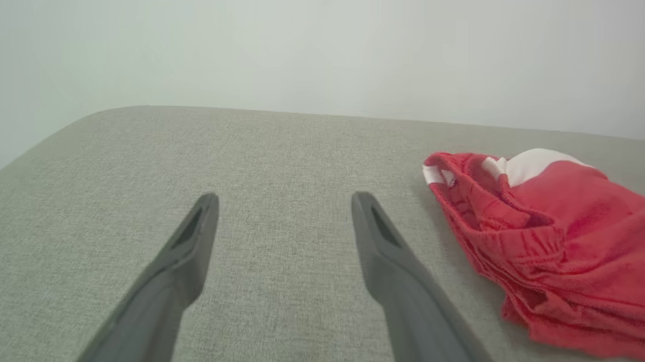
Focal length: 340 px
(1) Point <121, 205> is how far from point <20, 306> in mm? Don't use digits.
Solution: one hundred three millimetres
(2) Please tell me the depth of point <100, 268> as seen from the camera. [mm] Don't use digits.
Solution: two hundred six millimetres
(3) Pick the nearer of point <617, 253> and point <48, 355>.
Solution: point <48, 355>
(4) Let me know the depth of point <121, 205>. [mm] Don't use digits.
Solution: two hundred sixty millimetres
(5) Report the depth value at point <624, 108>. [mm] Don't use digits.
Solution: six hundred fifty-seven millimetres
(6) Let me know the depth of point <207, 156>. [mm] Don't use digits.
Solution: three hundred thirty-five millimetres
(7) distance from point <100, 268> to point <48, 355> in mm? Don't use digits.
Solution: sixty-one millimetres
(8) depth of point <20, 306>
[mm] Don't use digits.
Solution: one hundred seventy-eight millimetres
